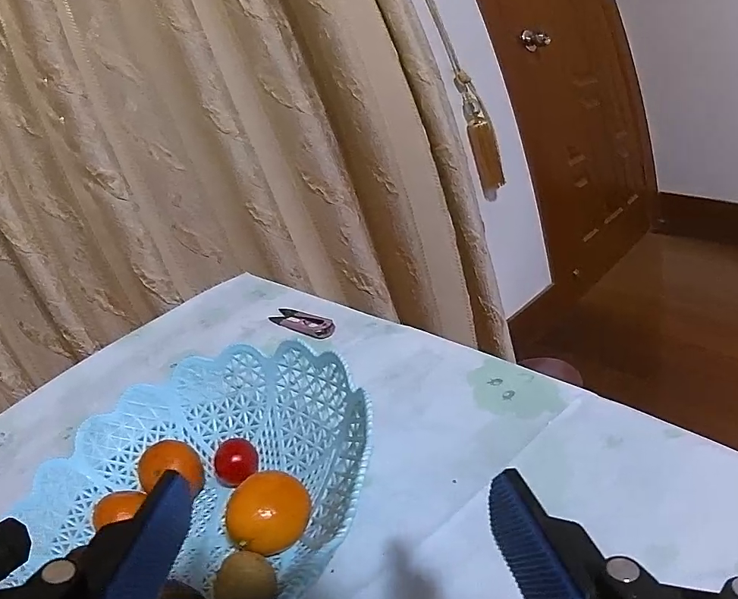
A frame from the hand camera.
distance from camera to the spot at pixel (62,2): 54.7 cm
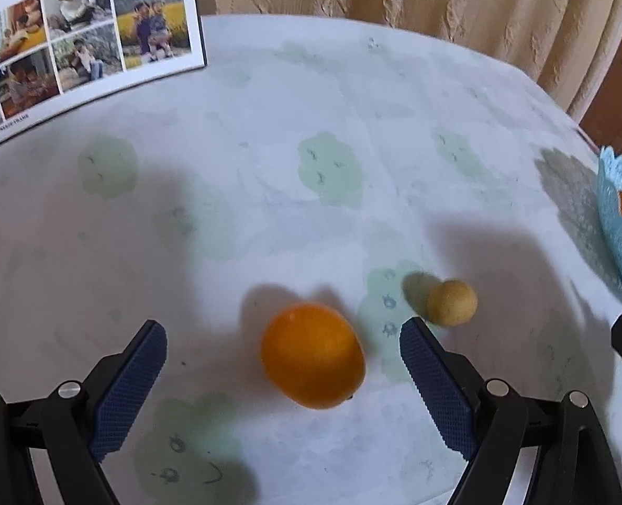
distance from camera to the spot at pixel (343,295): 15.9 cm
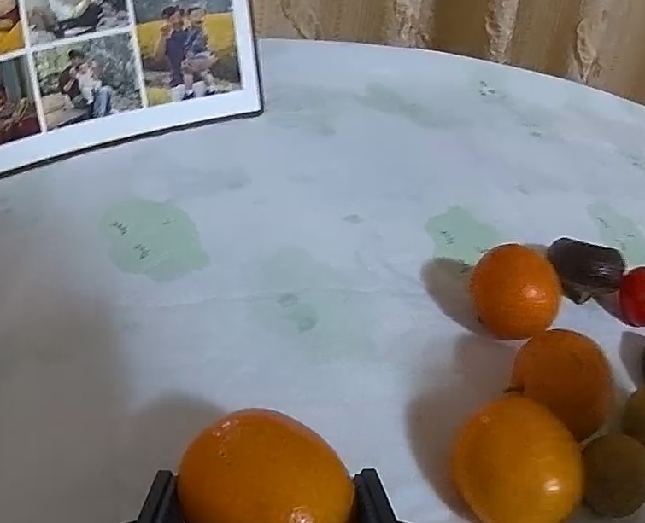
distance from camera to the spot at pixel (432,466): 15.6 cm
